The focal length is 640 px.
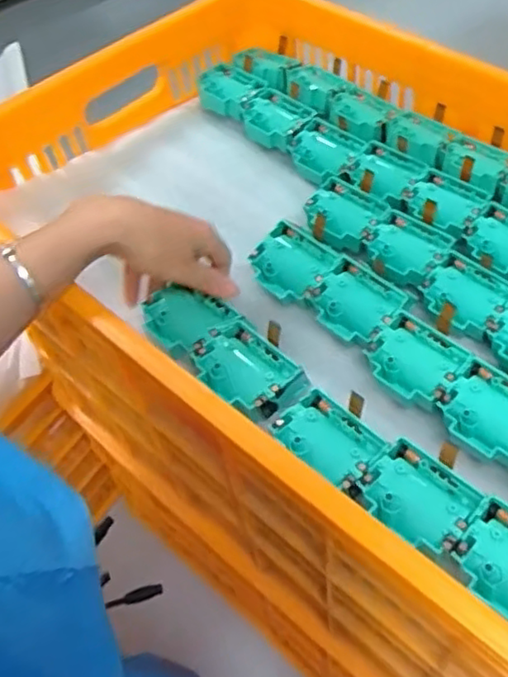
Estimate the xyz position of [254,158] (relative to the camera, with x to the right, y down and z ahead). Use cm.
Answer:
(0.0, -20.6, 71.8)

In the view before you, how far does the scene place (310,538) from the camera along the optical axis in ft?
1.711

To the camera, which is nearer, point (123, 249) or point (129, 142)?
point (123, 249)

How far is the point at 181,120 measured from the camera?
0.736m

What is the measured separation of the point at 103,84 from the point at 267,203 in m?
0.218

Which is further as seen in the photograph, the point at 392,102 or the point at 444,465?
the point at 392,102

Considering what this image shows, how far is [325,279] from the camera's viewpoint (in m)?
0.579

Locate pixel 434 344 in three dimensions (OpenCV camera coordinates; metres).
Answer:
(0.150, 0.004, 0.530)

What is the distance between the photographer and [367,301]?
0.564m

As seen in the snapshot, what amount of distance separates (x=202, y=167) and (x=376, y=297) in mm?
265

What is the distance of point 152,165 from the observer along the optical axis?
0.700 metres

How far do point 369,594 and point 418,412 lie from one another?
0.141 metres

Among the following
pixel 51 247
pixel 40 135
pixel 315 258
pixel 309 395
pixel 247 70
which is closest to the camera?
pixel 51 247

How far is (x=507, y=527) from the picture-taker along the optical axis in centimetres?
43.8

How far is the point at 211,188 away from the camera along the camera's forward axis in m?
0.690

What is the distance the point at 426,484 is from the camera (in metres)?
0.462

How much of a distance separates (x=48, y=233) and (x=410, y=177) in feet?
1.222

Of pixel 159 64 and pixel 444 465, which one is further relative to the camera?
pixel 159 64

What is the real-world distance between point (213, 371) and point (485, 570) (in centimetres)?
23.9

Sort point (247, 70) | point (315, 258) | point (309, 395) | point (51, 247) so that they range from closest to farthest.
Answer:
point (51, 247) → point (309, 395) → point (315, 258) → point (247, 70)

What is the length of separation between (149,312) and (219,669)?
838mm

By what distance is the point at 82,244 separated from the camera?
0.469 m

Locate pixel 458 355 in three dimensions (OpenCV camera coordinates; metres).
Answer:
(0.168, 0.013, 0.523)
